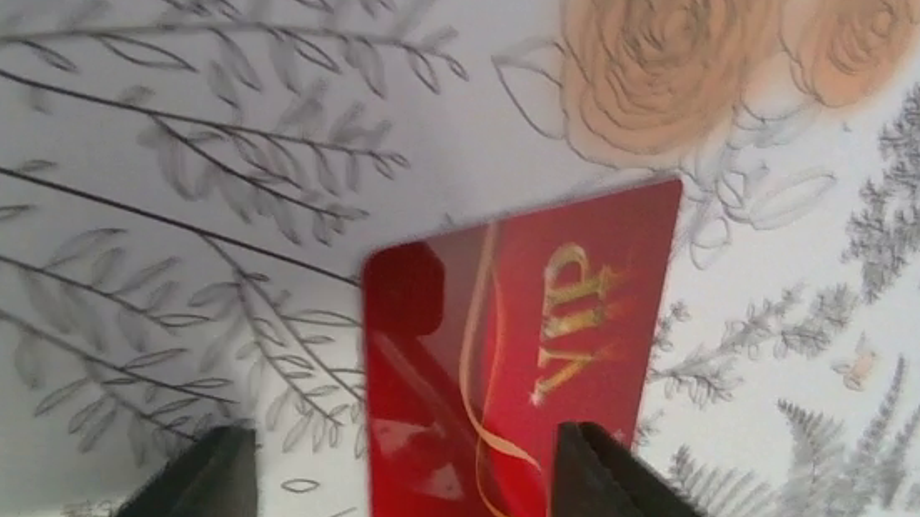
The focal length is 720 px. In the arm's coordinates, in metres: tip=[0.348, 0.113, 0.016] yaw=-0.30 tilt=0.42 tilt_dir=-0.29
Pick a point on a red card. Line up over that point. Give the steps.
Red card: pixel (510, 302)
Where the gripper would land: (380, 409)
Offset right in the picture: about 0.021 m
Offset up in the picture: about 0.013 m
Picture right, in the arm's axes = (cos(yaw), sin(yaw)) = (cos(-0.30), sin(-0.30)) = (0.955, -0.296)
Picture up, in the arm's axes = (-sin(yaw), cos(yaw)) = (0.296, 0.955)
Move = offset right * picture right + offset up * picture up = 0.021 * (0.955, -0.296) + 0.013 * (0.296, 0.955) = (0.024, 0.006) m
Goal = tip + move = (0.348, 0.113) + (0.024, 0.006) = (0.372, 0.119) m
Length of the move = sqrt(0.024^2 + 0.006^2) = 0.025 m
Already lined up (within 0.02 m)? 0.025 >= 0.02, so no
